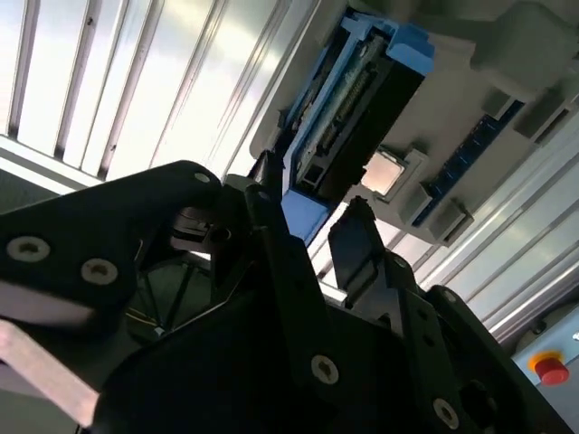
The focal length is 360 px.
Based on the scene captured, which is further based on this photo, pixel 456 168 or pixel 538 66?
pixel 456 168

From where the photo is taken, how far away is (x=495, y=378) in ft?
0.30

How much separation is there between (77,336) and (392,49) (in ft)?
0.41

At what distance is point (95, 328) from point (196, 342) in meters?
0.02

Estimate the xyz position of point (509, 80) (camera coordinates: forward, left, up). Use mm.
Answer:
(143, -89, 54)

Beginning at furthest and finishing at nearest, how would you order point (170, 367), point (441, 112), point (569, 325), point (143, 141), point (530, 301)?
point (530, 301) > point (569, 325) > point (143, 141) > point (441, 112) > point (170, 367)

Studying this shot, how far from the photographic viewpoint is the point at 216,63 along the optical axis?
0.28 metres

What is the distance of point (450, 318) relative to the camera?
0.11 metres

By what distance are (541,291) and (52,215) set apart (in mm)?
466

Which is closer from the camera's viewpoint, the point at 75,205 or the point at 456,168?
the point at 75,205

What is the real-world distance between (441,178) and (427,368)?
0.26 metres

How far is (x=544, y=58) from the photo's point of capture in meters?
0.14

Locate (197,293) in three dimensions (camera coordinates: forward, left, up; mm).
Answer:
(1487, 373, -324)

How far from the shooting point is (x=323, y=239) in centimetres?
36.7

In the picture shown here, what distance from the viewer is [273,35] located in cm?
26.8

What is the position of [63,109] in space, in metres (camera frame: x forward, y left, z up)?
(0.302, 0.190, 0.090)

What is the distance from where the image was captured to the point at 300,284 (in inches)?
3.20

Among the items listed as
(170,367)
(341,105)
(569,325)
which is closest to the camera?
(170,367)

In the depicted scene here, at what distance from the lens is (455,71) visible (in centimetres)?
27.0

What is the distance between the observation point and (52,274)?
2.40 inches

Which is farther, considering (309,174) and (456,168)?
(456,168)

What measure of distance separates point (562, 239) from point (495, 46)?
0.999ft
